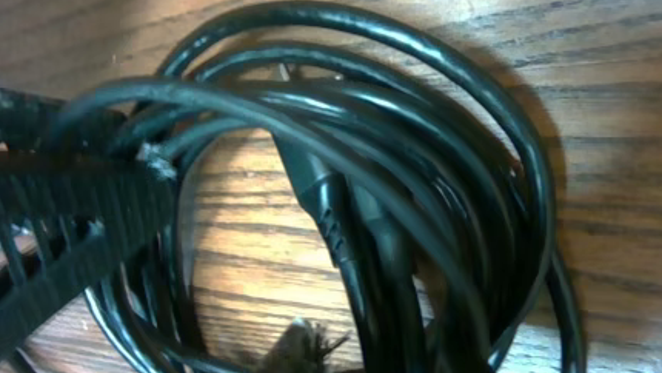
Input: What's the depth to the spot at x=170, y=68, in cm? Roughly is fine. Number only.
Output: 12
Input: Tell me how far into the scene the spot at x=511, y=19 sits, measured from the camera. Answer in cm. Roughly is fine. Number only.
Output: 9
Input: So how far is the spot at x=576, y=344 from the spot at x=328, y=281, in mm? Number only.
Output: 56
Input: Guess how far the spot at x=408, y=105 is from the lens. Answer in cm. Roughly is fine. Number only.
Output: 9
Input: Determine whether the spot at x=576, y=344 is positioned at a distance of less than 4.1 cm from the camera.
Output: no
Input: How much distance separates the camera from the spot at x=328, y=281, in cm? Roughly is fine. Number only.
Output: 12
